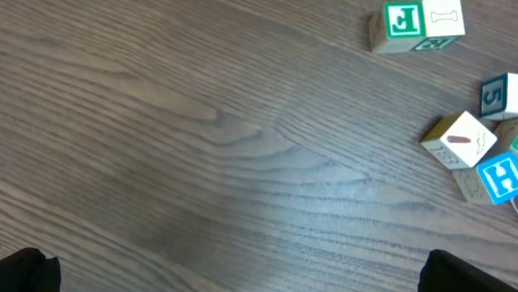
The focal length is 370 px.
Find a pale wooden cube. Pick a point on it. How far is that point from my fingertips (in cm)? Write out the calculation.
Where the fingertips would meet: pixel (221, 272), depth ≈ 9.5 cm
Pale wooden cube: pixel (459, 140), depth ≈ 26.5 cm
Forward = object depth - fingertip depth = 26.5 - 9.5 = 17.0 cm
Right of the fingertips ≈ 17.1 cm
Down from the fingertips ≈ -3.5 cm
Total distance = √(forward² + right² + down²) = √(17.0² + 17.1² + (-3.5)²) = 24.4 cm
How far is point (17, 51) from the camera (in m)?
0.309
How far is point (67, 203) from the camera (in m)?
0.292
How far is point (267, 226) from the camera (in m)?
0.288
